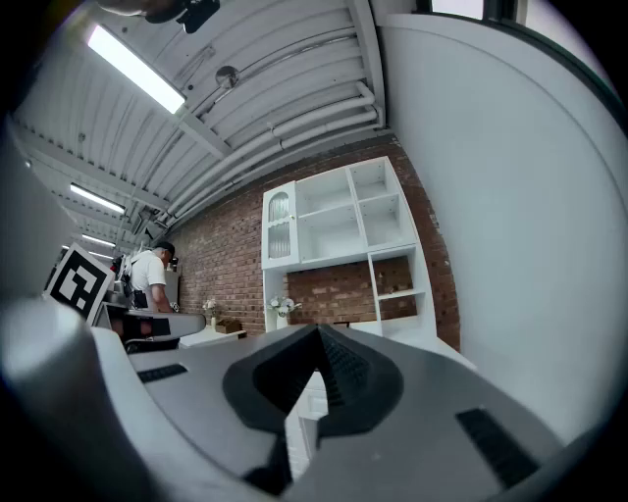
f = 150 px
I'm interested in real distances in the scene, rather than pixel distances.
Checking: how far is point x=282, y=177 from point x=380, y=293? A rough figure will do. -> 1538 mm.
Compare point x=408, y=251 with point x=335, y=131: which one is closer to the camera? -> Point x=408, y=251.
Looking at this photo, what's the depth of point x=325, y=272? A rough figure will do. -> 1150 mm.
Range to point x=360, y=175? A rough figure will do. -> 1010 mm.
Report the depth value at point x=380, y=293. A rough figure will do. -> 977 mm.
